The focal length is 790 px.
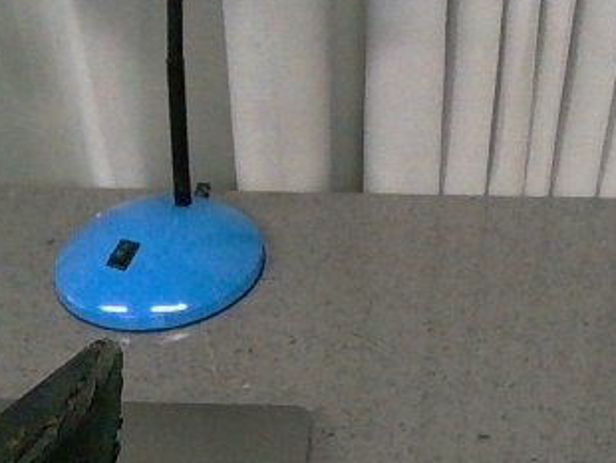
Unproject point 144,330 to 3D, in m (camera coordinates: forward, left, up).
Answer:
(0.503, 0.100, -0.061)

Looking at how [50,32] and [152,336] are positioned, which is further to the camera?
[50,32]

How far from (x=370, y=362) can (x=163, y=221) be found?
0.18 m

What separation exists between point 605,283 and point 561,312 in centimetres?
4.8

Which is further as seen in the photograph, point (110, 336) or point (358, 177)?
point (358, 177)

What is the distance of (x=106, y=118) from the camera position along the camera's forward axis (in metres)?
0.61

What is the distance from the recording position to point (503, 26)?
0.54 m

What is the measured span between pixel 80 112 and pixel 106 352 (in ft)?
1.81

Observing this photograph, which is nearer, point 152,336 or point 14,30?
point 152,336

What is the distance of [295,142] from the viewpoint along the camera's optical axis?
61.2 centimetres

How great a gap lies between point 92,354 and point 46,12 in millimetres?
552

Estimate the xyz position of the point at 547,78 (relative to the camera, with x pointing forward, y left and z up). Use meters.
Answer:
(0.556, -0.173, 0.111)

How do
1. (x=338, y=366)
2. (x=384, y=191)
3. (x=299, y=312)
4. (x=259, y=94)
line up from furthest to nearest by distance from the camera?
1. (x=384, y=191)
2. (x=259, y=94)
3. (x=299, y=312)
4. (x=338, y=366)

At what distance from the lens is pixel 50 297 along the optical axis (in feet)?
1.76

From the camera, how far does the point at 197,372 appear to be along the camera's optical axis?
47.0 cm

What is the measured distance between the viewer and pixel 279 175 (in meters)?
0.63

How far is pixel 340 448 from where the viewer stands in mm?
419

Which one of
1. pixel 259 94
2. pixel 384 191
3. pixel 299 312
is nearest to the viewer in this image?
pixel 299 312

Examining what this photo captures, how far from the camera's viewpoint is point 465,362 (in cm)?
46.7

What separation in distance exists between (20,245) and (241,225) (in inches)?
6.36

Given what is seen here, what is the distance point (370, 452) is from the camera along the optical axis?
41.5 centimetres

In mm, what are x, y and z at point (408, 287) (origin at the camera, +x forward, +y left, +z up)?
(529, -68, -37)

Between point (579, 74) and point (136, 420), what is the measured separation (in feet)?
1.24
